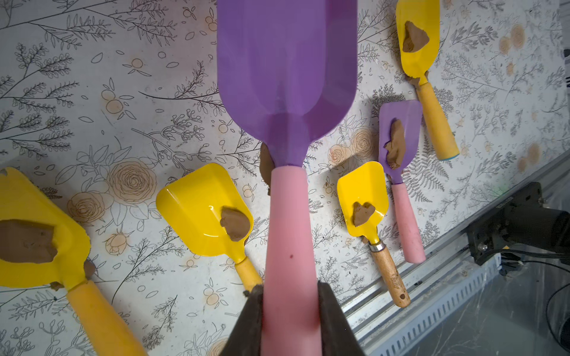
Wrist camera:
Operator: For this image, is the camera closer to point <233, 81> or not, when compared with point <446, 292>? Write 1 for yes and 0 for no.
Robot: 1
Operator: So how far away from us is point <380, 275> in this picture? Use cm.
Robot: Approx. 29.2 centimeters.
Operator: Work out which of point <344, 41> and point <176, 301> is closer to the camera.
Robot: Point <344, 41>.
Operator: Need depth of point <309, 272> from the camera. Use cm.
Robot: Approx. 7.8 centimeters.
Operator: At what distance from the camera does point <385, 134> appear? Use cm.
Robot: Approx. 26.3 centimeters.
